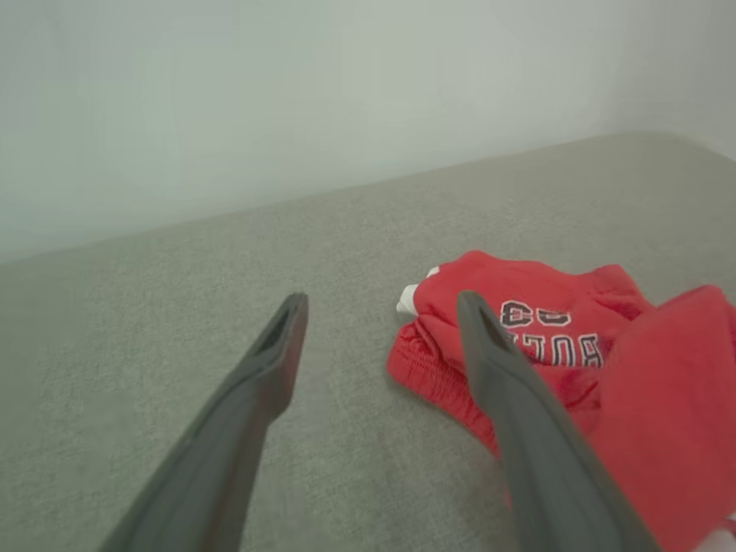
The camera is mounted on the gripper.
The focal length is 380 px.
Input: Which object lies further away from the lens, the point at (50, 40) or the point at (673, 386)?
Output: point at (50, 40)
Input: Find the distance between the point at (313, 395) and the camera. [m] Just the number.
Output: 0.201
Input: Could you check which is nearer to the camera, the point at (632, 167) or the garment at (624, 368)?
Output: garment at (624, 368)
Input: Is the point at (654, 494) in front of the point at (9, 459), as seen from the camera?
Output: yes
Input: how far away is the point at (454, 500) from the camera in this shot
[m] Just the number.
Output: 0.164
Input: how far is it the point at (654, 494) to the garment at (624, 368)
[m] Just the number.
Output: 0.041
